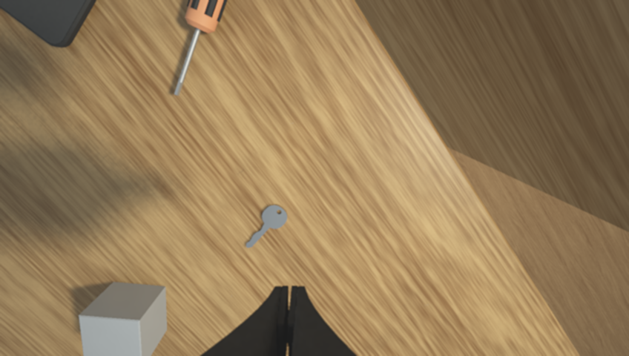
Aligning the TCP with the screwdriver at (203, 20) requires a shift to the left.
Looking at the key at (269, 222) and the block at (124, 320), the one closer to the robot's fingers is the key.
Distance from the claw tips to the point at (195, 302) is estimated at 23.1 centimeters.
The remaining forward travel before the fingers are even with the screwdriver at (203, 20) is 14.8 centimeters.
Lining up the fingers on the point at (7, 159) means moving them 23.8 centimeters to the left and 1.3 centimeters up.
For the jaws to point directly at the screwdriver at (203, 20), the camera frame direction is up.
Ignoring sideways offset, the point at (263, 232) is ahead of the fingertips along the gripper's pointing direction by 16.5 centimeters.
